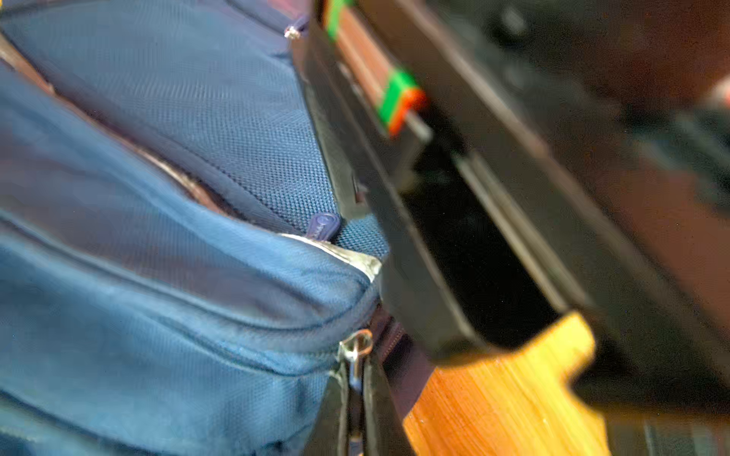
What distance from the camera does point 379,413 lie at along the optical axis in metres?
0.065

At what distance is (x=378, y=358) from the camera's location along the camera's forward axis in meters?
0.086

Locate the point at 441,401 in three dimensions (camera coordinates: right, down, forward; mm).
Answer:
(68, 136, 204)

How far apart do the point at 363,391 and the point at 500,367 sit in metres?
0.215

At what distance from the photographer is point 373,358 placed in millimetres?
85

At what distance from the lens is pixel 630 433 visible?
0.217 m

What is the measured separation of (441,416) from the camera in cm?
19.9

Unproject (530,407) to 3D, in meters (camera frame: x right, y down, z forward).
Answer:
(0.152, 0.154, 0.223)

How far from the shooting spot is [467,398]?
0.690 feet

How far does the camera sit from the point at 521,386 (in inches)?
8.99

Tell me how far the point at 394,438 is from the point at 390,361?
75 millimetres

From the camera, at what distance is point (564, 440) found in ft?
0.724

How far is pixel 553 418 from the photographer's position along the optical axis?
8.88 inches

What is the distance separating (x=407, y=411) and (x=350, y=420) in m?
0.073

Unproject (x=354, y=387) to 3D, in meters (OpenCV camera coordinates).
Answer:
(-0.001, 0.047, 0.077)
